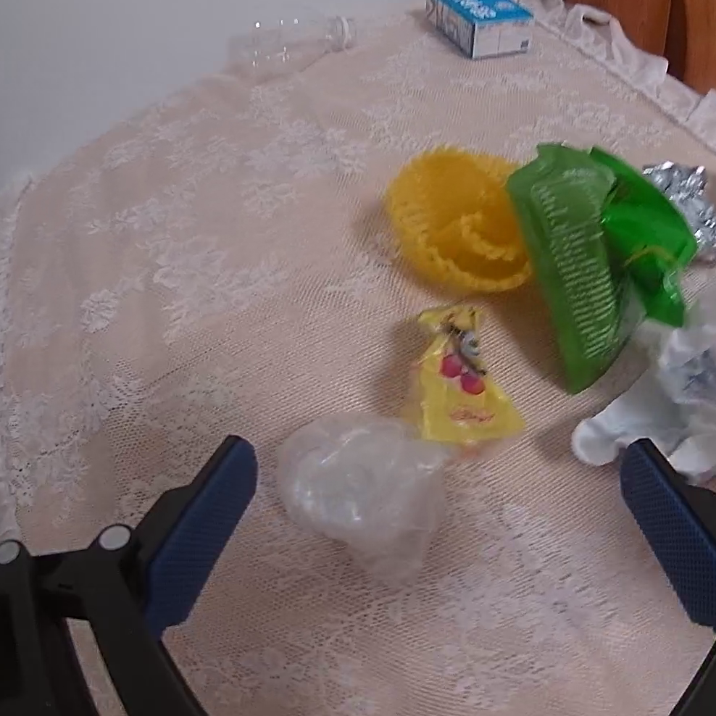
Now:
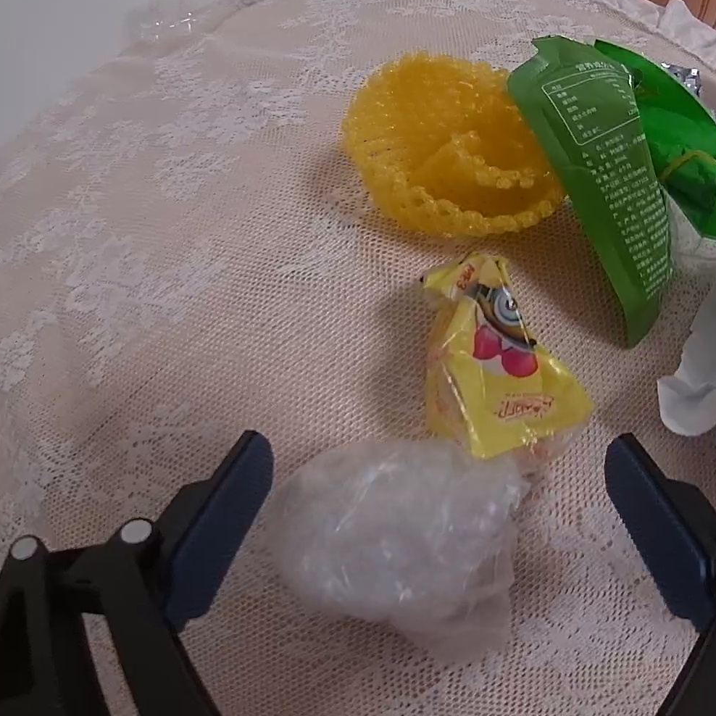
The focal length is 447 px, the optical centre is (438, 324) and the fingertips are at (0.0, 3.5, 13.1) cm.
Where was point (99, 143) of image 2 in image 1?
[196, 151]
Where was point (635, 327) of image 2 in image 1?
[576, 378]
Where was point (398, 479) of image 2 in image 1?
[369, 438]
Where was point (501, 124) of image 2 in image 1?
[501, 209]
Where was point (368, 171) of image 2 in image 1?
[400, 228]
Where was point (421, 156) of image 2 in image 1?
[440, 223]
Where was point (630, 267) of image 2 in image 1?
[575, 331]
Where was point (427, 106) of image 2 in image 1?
[450, 187]
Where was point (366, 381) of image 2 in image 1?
[371, 379]
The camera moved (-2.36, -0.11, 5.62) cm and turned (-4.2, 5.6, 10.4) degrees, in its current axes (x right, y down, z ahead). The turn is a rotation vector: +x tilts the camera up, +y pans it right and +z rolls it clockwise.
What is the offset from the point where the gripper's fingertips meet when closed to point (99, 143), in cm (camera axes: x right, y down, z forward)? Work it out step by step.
In image 1: (196, 151)
Lens distortion: too large to triangulate
Depth ≈ 19.9 cm
Right of the camera ≈ -20.9 cm
Down from the camera ≈ -11.2 cm
Offset = (right, down, depth) - fingertips = (-20.9, -11.2, 19.9) - (0.0, 3.5, 13.1) = (-20.9, -14.7, 6.8) cm
Would closing now pinch that exact spot? no
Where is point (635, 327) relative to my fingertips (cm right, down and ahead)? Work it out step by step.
In image 1: (576, 378)
Lens distortion: small
Without the rotation = (576, 378) rotated by (4.2, -5.6, -10.4) degrees = (533, 323)
Disparity in x = 533 - 635 = -102 px
Pixels from centre = 533 - 438 = 95 px
Depth = (focal length * move right - pixels from centre * move ahead) / disparity = (447 * (-2.36) - 95 * 5.62) / (-102) = (-1054.92 - 533.9) / (-102) = -1588.82 / (-102) = 15.6 cm
Right of the camera ≈ 7.4 cm
Down from the camera ≈ 0.1 cm
Offset = (right, down, depth) - fingertips = (7.4, 0.1, 15.6) - (0.0, 3.5, 13.1) = (7.4, -3.4, 2.5) cm
Would closing now pinch that exact spot? no
